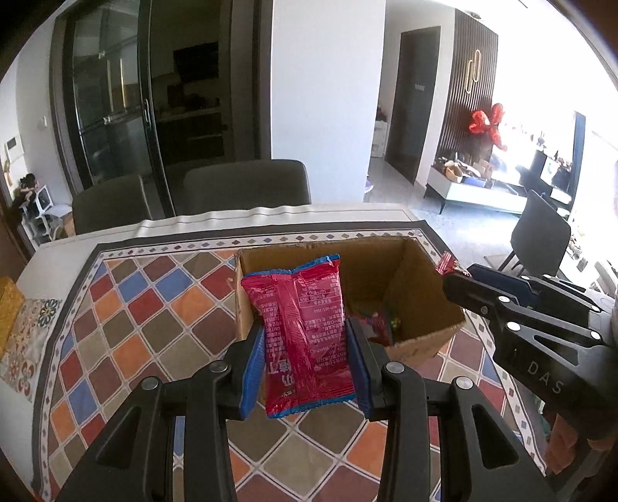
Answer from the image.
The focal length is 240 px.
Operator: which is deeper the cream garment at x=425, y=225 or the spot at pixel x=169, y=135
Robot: Cream garment not visible
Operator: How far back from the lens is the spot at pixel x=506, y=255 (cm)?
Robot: 170.7 cm
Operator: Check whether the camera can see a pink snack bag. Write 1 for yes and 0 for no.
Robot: 1
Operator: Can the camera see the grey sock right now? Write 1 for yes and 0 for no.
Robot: 0
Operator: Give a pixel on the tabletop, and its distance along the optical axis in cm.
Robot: x=162, y=321, 35.7 cm
